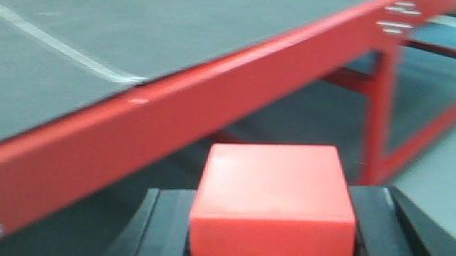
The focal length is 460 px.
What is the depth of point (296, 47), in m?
0.785
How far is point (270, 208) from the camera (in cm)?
9.7
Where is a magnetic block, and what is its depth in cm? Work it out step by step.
Location: (270, 244)
Opposite edges: (188, 237), (355, 237)
Size in the image = 355 − 188 = 167 px
Physical size ≈ 3.4 cm
Depth = focal length × physical size ÷ size in the image = 460 × 3.4 ÷ 167 = 9.4 cm
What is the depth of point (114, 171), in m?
0.594
